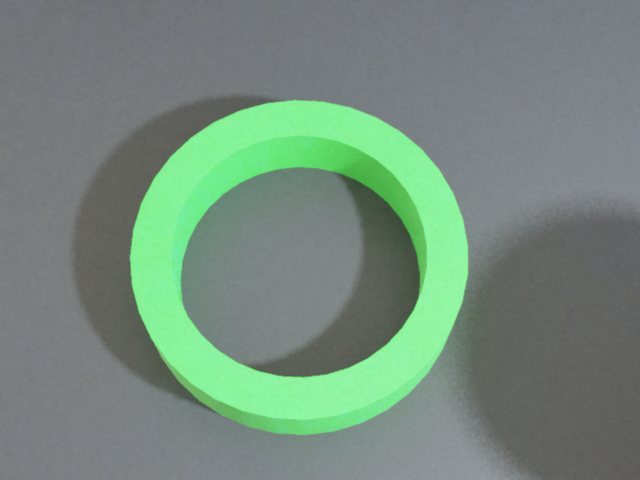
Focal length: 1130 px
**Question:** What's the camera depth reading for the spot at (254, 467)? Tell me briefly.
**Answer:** I'd estimate 336 mm.

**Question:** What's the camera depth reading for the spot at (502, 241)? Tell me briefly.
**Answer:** I'd estimate 361 mm.

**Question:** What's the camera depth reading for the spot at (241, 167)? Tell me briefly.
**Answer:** I'd estimate 357 mm.

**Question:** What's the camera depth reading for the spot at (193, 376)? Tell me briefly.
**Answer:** I'd estimate 321 mm.

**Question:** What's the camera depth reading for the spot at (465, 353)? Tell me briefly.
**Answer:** I'd estimate 348 mm.

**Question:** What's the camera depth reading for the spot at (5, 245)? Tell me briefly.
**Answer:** I'd estimate 359 mm.

